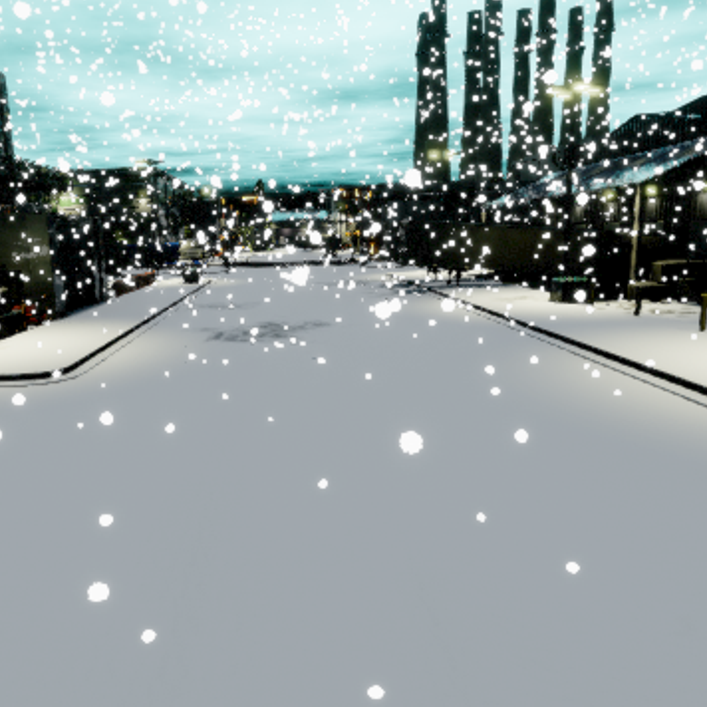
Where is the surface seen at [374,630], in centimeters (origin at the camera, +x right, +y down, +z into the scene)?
(17, 266, 614)

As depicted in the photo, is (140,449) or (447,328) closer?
(140,449)

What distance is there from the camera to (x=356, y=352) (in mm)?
20641

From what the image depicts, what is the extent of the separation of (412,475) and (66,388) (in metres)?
10.4

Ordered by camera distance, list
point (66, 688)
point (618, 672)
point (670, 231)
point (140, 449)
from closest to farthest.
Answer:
point (66, 688), point (618, 672), point (140, 449), point (670, 231)

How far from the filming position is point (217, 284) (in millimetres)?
51317

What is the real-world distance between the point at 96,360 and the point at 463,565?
1535cm

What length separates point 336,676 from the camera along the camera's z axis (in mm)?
5474

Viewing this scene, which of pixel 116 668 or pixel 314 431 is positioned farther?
pixel 314 431

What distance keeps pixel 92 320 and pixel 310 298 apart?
14.1 m

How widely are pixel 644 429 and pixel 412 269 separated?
55.1m

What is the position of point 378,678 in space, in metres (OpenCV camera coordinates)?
(0.19, 2.79, 5.48)

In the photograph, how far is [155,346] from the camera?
22238 millimetres

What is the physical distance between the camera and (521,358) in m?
19.4

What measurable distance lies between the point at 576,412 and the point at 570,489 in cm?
436

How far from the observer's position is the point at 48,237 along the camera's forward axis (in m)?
27.7

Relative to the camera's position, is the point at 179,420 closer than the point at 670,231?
Yes

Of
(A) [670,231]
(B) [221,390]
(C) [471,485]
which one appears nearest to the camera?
(C) [471,485]

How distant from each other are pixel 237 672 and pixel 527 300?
28.9 meters

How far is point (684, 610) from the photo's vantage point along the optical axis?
262 inches

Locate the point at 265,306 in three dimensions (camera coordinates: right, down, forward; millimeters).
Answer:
(-4969, -2518, 34425)

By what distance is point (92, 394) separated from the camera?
1536 cm

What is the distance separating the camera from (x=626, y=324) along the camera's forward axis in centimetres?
2394
